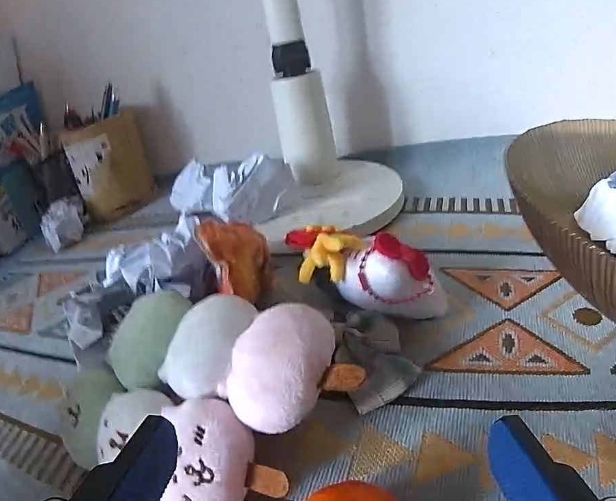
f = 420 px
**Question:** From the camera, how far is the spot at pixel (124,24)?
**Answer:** 0.422 metres.

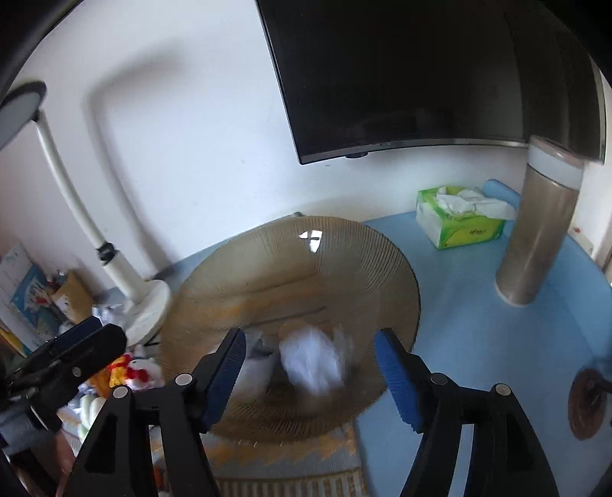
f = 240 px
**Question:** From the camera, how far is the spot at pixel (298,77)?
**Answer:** 0.167 metres.

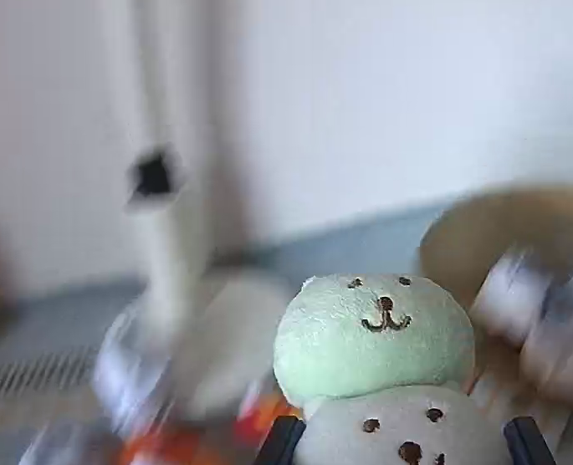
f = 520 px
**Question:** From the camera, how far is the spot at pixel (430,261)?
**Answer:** 0.352 metres.

